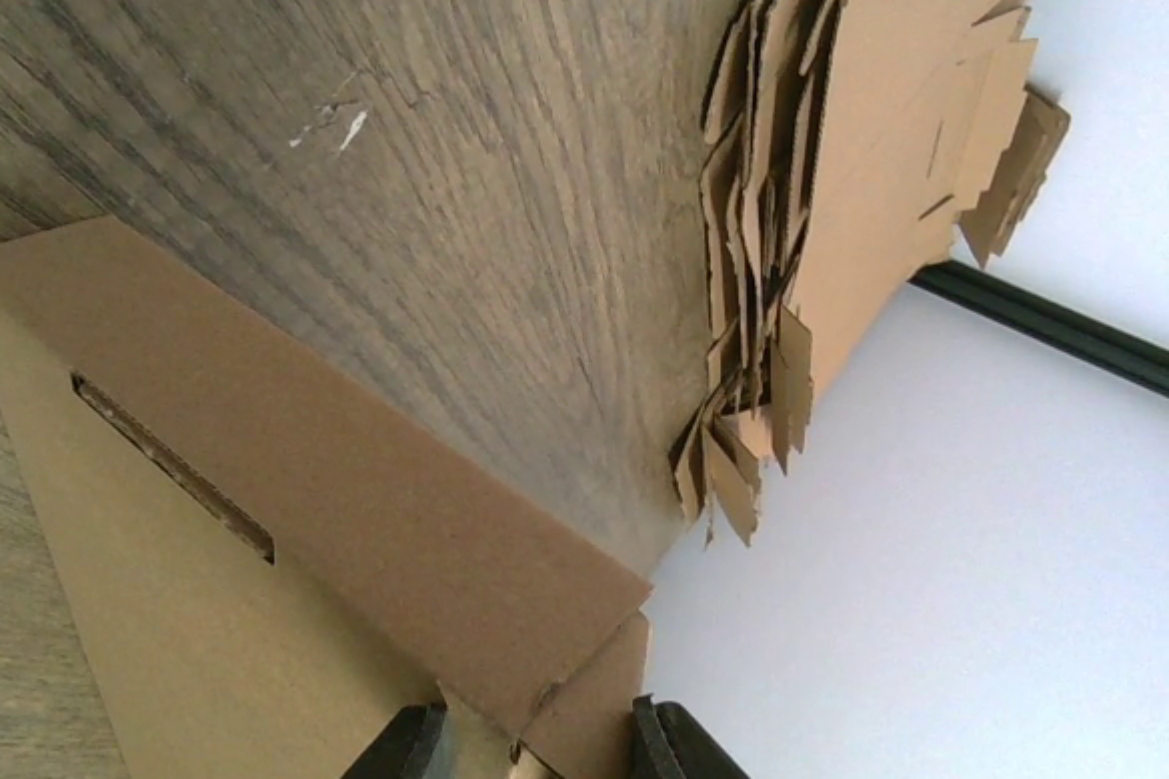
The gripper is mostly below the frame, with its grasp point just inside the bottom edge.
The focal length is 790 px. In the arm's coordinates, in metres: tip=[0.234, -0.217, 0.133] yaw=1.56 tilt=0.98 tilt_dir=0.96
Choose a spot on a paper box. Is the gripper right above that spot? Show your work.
Paper box: at (285, 569)
Going straight down, the gripper lands at: (541, 747)
Offset right in the picture ~ -0.005 m
Offset up in the picture ~ 0.007 m
Picture right, in the arm's axes = (cos(yaw), sin(yaw)) = (cos(1.56), sin(1.56)) = (0.011, 1.000)
Picture up, in the arm's axes = (-sin(yaw), cos(yaw)) = (-1.000, 0.011)
Move = offset right * picture right + offset up * picture up = -0.005 * (0.011, 1.000) + 0.007 * (-1.000, 0.011) = (-0.007, -0.005) m
Goal = tip + move = (0.234, -0.217) + (-0.007, -0.005) = (0.227, -0.222) m
Length of the move = sqrt((-0.007)**2 + (-0.005)**2) = 0.009 m
Lined up (within 0.02 m)? 0.009 < 0.02, so yes
